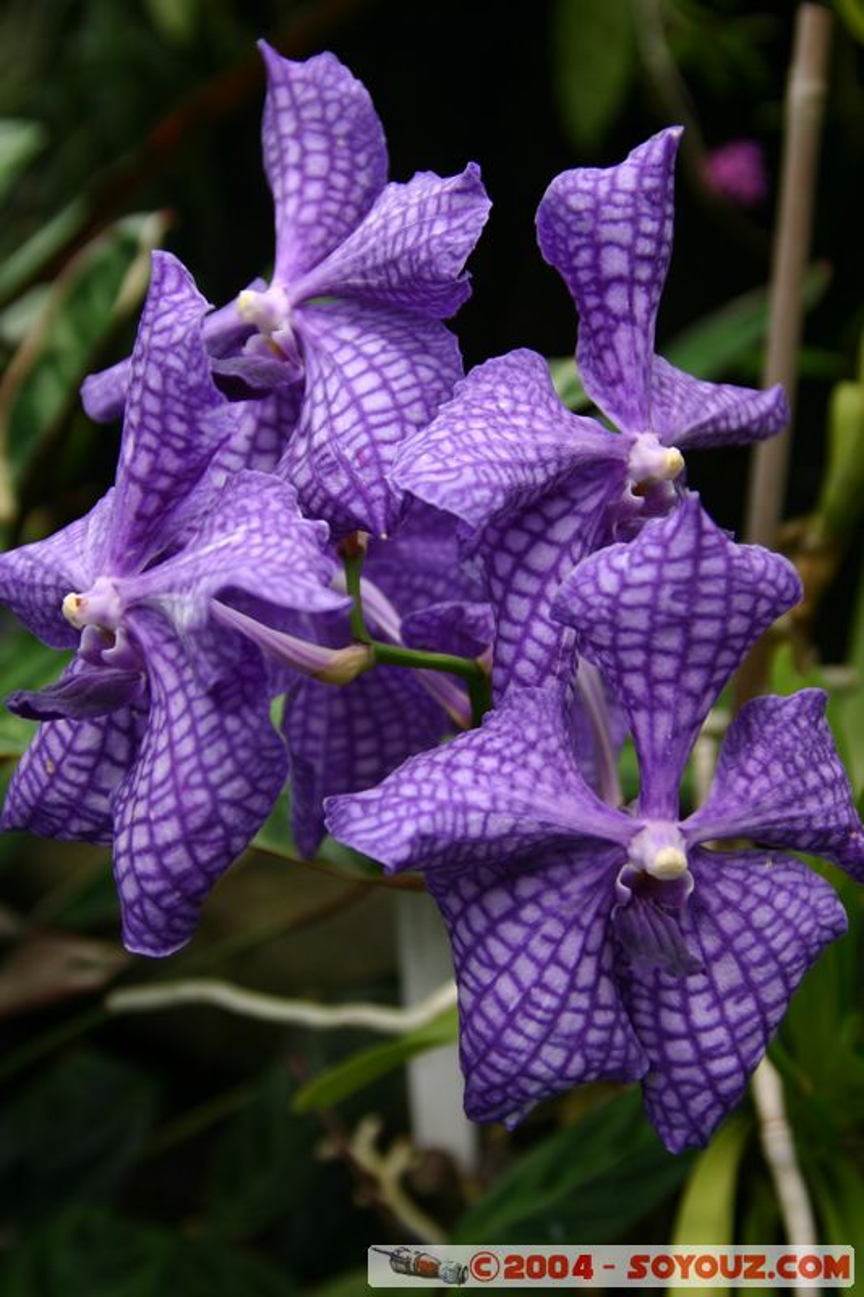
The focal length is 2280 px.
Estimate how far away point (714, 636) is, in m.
0.334
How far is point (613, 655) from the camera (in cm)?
33.7
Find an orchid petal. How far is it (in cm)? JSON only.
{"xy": [162, 419], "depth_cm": 34.7}
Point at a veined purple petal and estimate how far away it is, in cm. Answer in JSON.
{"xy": [192, 790], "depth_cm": 33.6}
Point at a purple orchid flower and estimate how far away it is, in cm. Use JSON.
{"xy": [556, 449], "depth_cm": 34.7}
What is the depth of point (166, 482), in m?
0.352
